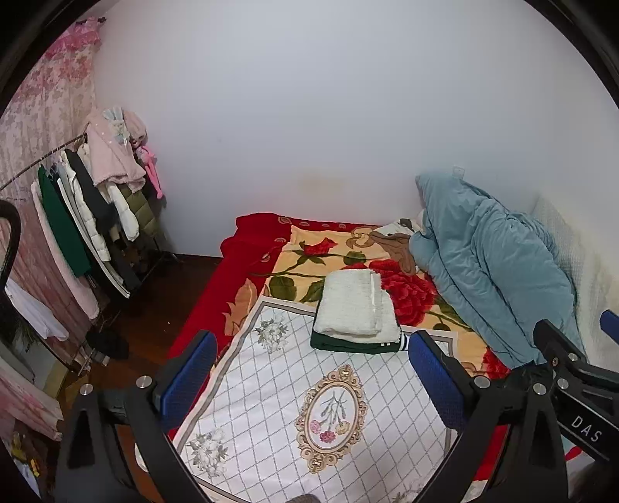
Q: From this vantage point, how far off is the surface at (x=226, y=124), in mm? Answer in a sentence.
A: From the viewpoint of this photo, the surface at (x=226, y=124) is 1083 mm away.
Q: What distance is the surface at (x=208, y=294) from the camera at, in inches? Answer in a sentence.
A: The depth of the surface at (x=208, y=294) is 37.7 in.
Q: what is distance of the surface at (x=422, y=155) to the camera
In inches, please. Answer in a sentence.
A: The z-distance from the camera to the surface at (x=422, y=155) is 40.6 in.
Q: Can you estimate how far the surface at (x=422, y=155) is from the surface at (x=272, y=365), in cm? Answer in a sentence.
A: The distance separating the surface at (x=272, y=365) and the surface at (x=422, y=155) is roughly 117.0 cm.
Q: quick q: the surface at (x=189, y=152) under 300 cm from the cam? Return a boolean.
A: true
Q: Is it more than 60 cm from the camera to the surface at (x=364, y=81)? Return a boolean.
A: true
